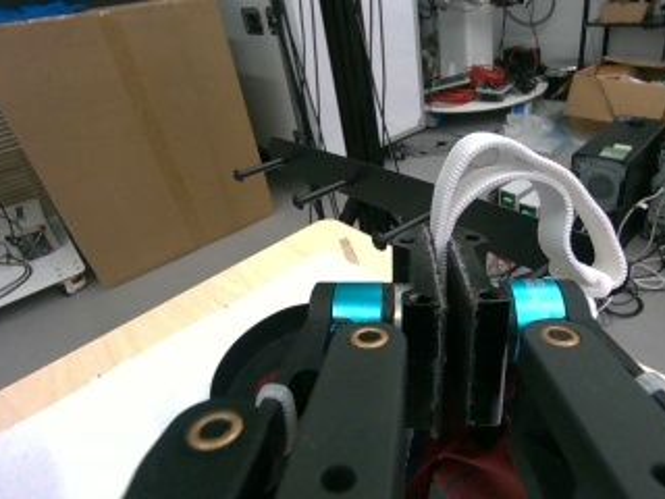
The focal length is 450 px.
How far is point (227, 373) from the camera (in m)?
0.371
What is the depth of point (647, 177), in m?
1.430
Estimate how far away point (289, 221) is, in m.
1.956
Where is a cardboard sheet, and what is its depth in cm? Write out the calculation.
Location: (123, 125)
Edges: (30, 161), (233, 67)
Apparent size = √((233 - 30)² + (161 - 67)²) = 224 px
Real size ≈ 72.3 cm
Distance from the camera = focal length × real size / apparent size = 450 × 72.3 / 224 = 145.2 cm
